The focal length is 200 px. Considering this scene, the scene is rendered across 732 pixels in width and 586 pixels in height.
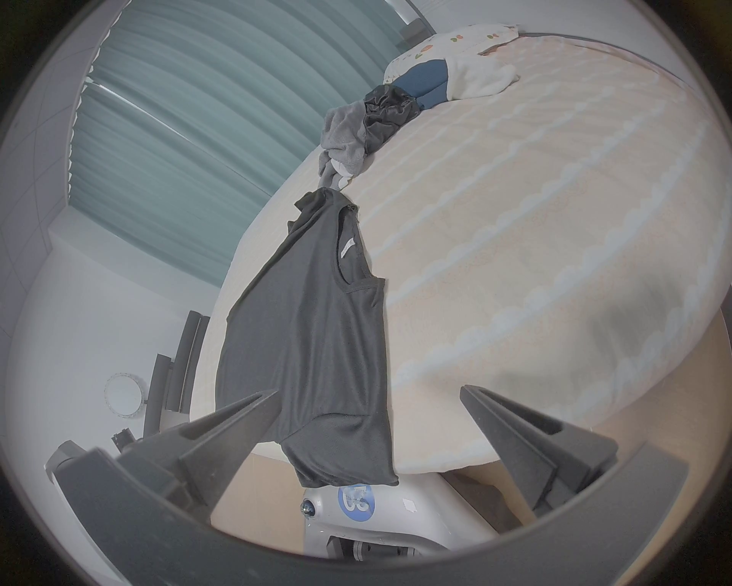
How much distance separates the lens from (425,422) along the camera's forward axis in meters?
0.133

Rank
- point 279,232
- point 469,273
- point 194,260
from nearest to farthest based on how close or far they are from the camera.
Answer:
point 469,273
point 279,232
point 194,260

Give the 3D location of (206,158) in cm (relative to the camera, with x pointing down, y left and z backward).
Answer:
(-110.5, 129.6, -113.5)

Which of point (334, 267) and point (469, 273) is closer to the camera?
point (469, 273)

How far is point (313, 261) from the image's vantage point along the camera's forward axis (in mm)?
340

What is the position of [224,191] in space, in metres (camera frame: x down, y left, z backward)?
(-0.910, 1.260, -1.416)

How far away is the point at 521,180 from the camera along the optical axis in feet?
0.487

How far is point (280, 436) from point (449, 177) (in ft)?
1.344

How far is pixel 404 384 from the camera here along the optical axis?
0.514 feet

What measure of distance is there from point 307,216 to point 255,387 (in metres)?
0.366

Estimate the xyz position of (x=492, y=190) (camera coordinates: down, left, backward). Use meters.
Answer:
(-0.106, -0.131, -0.168)

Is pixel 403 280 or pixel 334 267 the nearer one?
pixel 403 280

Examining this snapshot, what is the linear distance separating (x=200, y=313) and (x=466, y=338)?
2.921 m

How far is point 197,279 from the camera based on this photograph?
7.079 ft

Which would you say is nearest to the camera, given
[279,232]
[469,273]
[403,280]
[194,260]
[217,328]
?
[469,273]

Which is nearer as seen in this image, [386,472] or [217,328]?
[386,472]

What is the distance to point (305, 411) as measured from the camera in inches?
8.25

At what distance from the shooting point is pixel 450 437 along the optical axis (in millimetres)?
118

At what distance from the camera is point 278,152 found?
126.9 centimetres

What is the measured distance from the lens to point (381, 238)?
0.254m

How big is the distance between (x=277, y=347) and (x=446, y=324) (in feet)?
0.900

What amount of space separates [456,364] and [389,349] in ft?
0.211

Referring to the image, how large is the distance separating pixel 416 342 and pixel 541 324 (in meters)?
0.099
